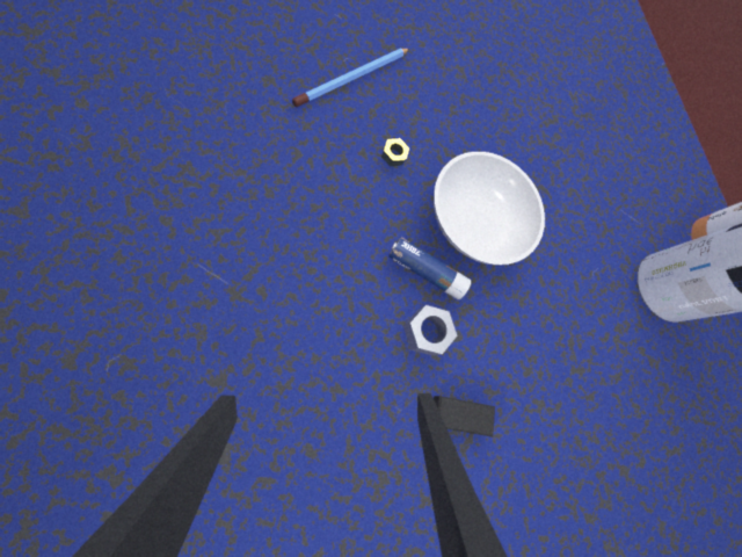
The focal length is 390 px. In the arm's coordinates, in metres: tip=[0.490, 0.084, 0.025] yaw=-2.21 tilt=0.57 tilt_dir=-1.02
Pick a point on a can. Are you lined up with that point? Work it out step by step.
Can: pixel (695, 277)
Where the gripper would land: (304, 398)
Gap right in the image ≈ 0.300 m
Gap up in the image ≈ 0.091 m
Image right, in the arm's axes = (cos(yaw), sin(yaw)) = (cos(-2.21), sin(-2.21)) = (-0.597, -0.803)
Image up, in the arm's axes = (-sin(yaw), cos(yaw)) = (0.803, -0.597)
Move = gap right × image right + gap up × image up = 0.300 × (-0.597, -0.803) + 0.091 × (0.803, -0.597) = (-0.106, -0.295) m
Target = tip + move = (0.490, 0.084) + (-0.106, -0.295) = (0.384, -0.211) m
Length of the move = √((-0.106)² + (-0.295)²) = 0.313 m
Lined up (within 0.02 m)? 0.313 ≥ 0.02, so no
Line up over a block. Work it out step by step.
Block: pixel (466, 416)
Where the gripper would land: (304, 398)
Gap right in the image ≈ 0.114 m
Gap up in the image ≈ -0.012 m
Image right, in the arm's axes = (cos(yaw), sin(yaw)) = (cos(-2.21), sin(-2.21)) = (-0.597, -0.803)
Image up, in the arm's axes = (-sin(yaw), cos(yaw)) = (0.803, -0.597)
Move = gap right × image right + gap up × image up = 0.114 × (-0.597, -0.803) + (-0.012) × (0.803, -0.597) = (-0.078, -0.084) m
Target = tip + move = (0.490, 0.084) + (-0.078, -0.084) = (0.412, 0.000) m
Length of the move = √((-0.078)² + (-0.084)²) = 0.115 m
Lined up to begin with (within 0.02 m)? 0.115 ≥ 0.02, so no
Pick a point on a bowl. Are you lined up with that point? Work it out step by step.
Bowl: pixel (488, 208)
Where the gripper would land: (304, 398)
Gap right in the image ≈ 0.152 m
Gap up in the image ≈ 0.158 m
Image right, in the arm's axes = (cos(yaw), sin(yaw)) = (cos(-2.21), sin(-2.21)) = (-0.597, -0.803)
Image up, in the arm's axes = (-sin(yaw), cos(yaw)) = (0.803, -0.597)
Move = gap right × image right + gap up × image up = 0.152 × (-0.597, -0.803) + 0.158 × (0.803, -0.597) = (0.036, -0.216) m
Target = tip + move = (0.490, 0.084) + (0.036, -0.216) = (0.526, -0.132) m
Length of the move = √(0.036² + (-0.216)²) = 0.219 m
Lined up (within 0.02 m)? 0.219 ≥ 0.02, so no
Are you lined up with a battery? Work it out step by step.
Battery: pixel (429, 268)
Where the gripper would land: (304, 398)
Gap right in the image ≈ 0.088 m
Gap up in the image ≈ 0.094 m
Image right, in the arm's axes = (cos(yaw), sin(yaw)) = (cos(-2.21), sin(-2.21)) = (-0.597, -0.803)
Image up, in the arm's axes = (-sin(yaw), cos(yaw)) = (0.803, -0.597)
Move = gap right × image right + gap up × image up = 0.088 × (-0.597, -0.803) + 0.094 × (0.803, -0.597) = (0.023, -0.127) m
Target = tip + move = (0.490, 0.084) + (0.023, -0.127) = (0.513, -0.043) m
Length of the move = √(0.023² + (-0.127)²) = 0.129 m
Lined up (within 0.02 m)? 0.129 ≥ 0.02, so no
